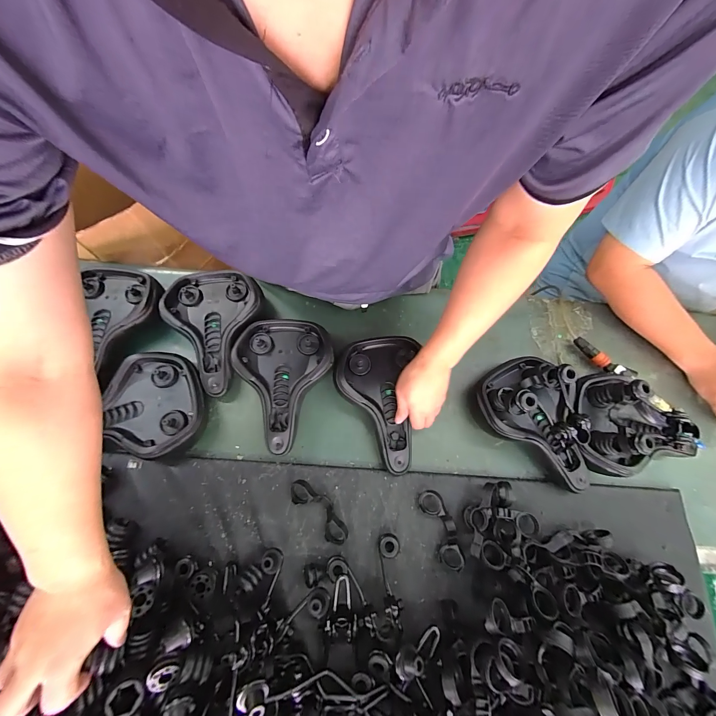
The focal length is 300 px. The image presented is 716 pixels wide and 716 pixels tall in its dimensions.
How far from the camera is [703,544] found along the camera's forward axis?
55.3 centimetres

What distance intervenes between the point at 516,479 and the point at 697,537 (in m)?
0.340

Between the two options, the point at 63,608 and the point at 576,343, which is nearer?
the point at 63,608

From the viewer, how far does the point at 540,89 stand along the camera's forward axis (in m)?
0.170

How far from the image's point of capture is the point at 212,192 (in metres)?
0.245

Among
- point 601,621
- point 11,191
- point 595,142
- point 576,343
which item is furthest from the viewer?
point 576,343

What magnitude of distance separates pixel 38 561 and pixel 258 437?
319 mm

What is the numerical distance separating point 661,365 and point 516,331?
33.3 centimetres

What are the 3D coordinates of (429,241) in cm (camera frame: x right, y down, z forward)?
(7.7, -12.6, 32.9)

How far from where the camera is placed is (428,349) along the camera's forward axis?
47.3 cm

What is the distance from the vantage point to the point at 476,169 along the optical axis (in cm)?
23.1

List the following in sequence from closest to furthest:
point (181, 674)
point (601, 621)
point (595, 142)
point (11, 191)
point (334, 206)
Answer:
point (11, 191) < point (595, 142) < point (334, 206) < point (181, 674) < point (601, 621)

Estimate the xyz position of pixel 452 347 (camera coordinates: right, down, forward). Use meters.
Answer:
(0.139, -0.015, 0.446)

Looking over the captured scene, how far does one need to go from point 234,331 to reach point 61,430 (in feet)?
1.102

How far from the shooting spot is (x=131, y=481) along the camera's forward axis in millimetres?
524

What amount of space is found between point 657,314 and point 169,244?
1.138m

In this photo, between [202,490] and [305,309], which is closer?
[202,490]

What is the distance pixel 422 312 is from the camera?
687 mm

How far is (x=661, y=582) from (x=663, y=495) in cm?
16.5

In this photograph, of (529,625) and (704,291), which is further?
(704,291)

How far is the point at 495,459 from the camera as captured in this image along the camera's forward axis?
1.947 ft

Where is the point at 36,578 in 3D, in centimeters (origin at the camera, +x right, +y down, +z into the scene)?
(-31.2, 21.4, 29.4)

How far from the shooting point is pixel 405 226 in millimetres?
299
